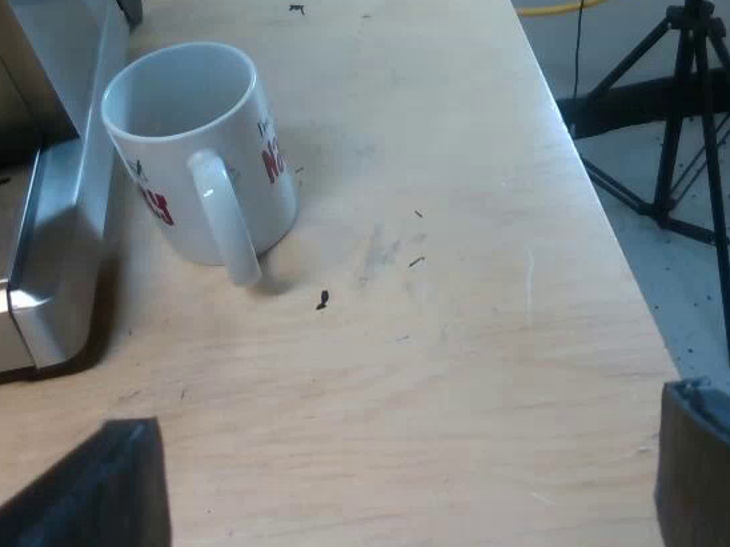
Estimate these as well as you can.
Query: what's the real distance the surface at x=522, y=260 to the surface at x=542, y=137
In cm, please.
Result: About 10 cm.
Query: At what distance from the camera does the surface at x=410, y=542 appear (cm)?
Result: About 35 cm.
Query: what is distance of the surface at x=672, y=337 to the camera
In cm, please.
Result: About 132 cm.
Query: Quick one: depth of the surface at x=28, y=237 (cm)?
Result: About 43 cm.
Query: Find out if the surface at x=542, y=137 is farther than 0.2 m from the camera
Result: Yes.
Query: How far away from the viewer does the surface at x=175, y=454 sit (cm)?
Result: About 39 cm.
